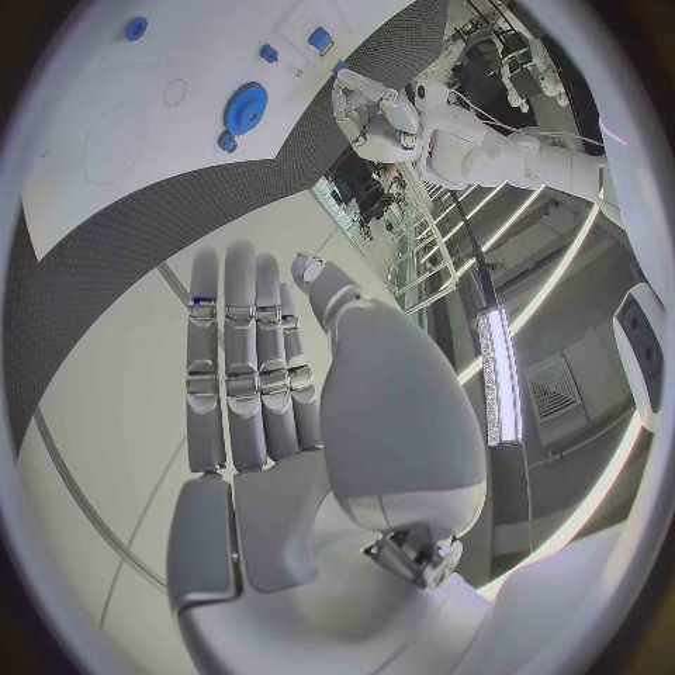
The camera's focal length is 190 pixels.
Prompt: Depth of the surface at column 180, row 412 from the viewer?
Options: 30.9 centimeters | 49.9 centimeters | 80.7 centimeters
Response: 80.7 centimeters

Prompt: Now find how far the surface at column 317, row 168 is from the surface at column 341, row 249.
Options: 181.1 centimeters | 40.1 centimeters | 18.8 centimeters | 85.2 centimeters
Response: 85.2 centimeters

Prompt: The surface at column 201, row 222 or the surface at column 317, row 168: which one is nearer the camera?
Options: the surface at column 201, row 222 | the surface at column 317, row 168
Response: the surface at column 201, row 222

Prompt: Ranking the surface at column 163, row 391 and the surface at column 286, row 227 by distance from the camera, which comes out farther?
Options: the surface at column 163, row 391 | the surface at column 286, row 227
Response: the surface at column 286, row 227

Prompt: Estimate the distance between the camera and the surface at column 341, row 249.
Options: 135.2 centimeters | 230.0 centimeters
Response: 135.2 centimeters

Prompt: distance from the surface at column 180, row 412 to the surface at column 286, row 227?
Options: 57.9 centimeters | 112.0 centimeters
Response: 112.0 centimeters

